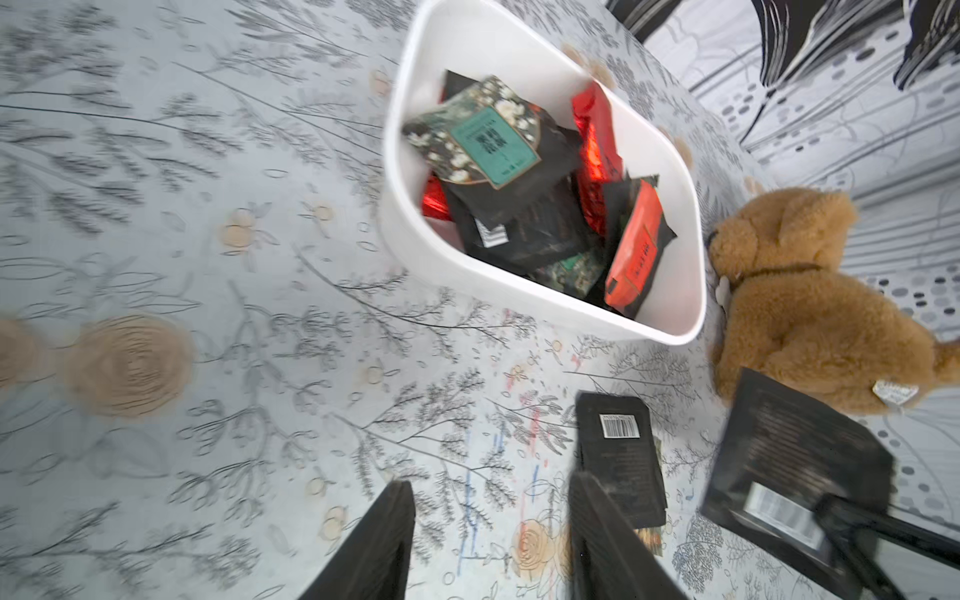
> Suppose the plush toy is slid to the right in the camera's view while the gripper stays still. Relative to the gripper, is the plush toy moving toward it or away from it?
away from it
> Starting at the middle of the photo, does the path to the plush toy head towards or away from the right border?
towards
